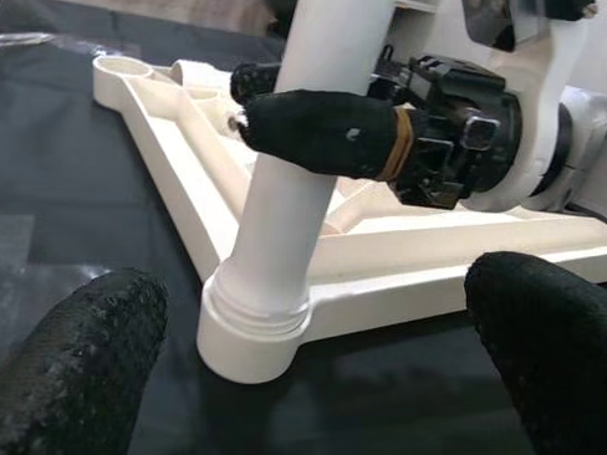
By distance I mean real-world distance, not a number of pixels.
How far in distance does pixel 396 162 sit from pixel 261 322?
98 mm

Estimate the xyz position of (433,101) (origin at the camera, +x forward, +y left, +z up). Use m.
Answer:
(0.209, -0.053, 0.052)

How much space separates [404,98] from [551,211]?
0.314ft

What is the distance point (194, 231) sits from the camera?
309 millimetres

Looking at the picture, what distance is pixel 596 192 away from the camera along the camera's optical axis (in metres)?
0.237

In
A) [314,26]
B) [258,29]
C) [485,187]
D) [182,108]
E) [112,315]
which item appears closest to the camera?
[112,315]

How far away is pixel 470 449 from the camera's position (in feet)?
0.863

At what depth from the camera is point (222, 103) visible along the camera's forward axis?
1.557 feet

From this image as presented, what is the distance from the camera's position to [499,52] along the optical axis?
21.9 centimetres

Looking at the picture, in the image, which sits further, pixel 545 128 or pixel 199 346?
pixel 199 346

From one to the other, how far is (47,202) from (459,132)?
10.56 inches

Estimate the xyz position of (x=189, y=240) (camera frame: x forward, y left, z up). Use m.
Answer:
(0.314, 0.071, -0.008)

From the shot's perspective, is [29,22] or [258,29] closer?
[29,22]

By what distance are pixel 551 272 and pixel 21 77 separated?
51.5 centimetres

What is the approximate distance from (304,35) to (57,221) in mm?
217

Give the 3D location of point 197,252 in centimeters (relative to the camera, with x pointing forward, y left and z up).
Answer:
(30.4, 6.4, -1.5)

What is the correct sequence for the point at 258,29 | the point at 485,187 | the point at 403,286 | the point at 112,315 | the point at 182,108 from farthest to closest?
1. the point at 258,29
2. the point at 182,108
3. the point at 403,286
4. the point at 485,187
5. the point at 112,315

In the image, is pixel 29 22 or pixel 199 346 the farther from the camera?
pixel 29 22

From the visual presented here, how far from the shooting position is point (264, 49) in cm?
78.4

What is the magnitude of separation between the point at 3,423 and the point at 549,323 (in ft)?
0.250

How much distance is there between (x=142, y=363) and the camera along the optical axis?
8.6cm

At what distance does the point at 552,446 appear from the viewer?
0.076 meters

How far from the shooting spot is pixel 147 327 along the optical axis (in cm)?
8.9
